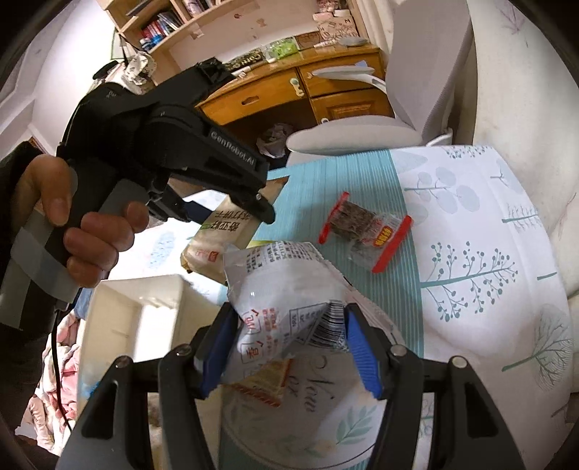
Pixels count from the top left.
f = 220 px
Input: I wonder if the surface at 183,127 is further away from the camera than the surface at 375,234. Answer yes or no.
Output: no
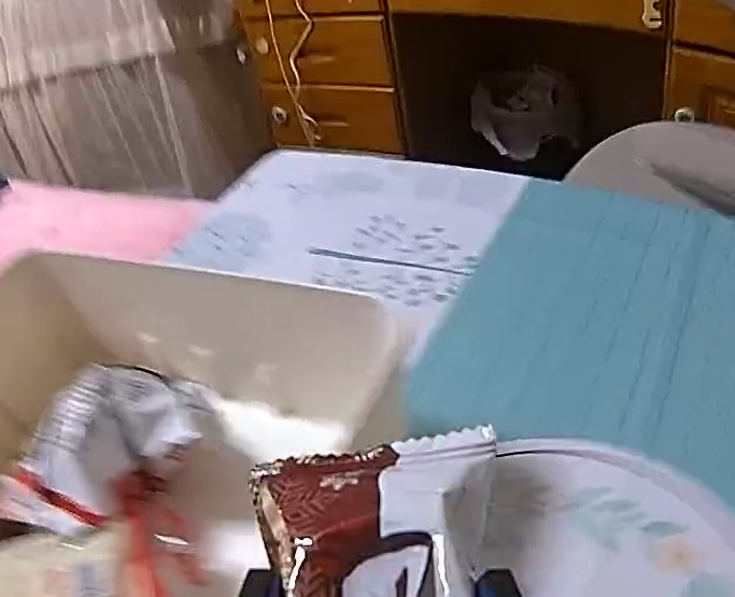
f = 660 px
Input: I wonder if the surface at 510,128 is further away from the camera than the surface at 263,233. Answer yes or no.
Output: yes
